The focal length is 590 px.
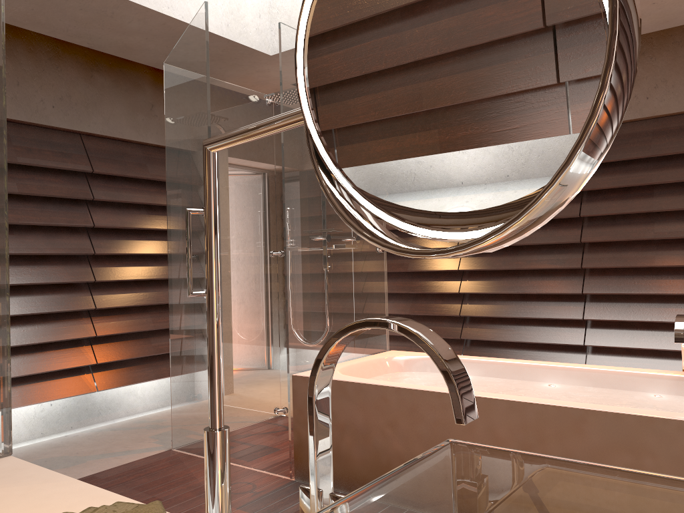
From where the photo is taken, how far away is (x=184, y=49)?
296 centimetres

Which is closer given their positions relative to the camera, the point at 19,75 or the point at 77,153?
the point at 19,75

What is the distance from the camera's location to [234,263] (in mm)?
3769

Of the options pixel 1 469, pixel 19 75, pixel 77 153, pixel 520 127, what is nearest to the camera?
pixel 520 127

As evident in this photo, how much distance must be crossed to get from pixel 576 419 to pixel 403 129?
2.01m

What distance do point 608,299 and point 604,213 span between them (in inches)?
24.7

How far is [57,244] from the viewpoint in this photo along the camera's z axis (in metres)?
3.91

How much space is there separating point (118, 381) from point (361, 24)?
435 centimetres

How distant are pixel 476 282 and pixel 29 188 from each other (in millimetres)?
3351

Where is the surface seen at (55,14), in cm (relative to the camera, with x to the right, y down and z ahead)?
(-165, -139, 340)

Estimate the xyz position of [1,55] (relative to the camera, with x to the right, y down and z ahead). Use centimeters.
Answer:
(-76, -45, 133)

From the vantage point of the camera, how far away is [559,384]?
9.32 ft

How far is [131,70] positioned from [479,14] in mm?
4684

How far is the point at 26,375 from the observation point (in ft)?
12.1

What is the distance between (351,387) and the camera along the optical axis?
2619 mm

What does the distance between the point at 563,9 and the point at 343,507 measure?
414 millimetres

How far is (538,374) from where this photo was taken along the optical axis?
2925 mm

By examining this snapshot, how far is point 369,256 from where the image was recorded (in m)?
3.42

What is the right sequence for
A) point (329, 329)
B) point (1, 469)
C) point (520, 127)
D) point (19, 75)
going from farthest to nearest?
point (19, 75) > point (329, 329) > point (1, 469) > point (520, 127)

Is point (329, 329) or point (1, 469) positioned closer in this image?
point (1, 469)

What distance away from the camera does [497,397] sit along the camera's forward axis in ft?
7.29

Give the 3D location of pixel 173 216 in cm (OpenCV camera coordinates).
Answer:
(-92, -22, 323)

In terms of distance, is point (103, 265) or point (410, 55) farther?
point (103, 265)
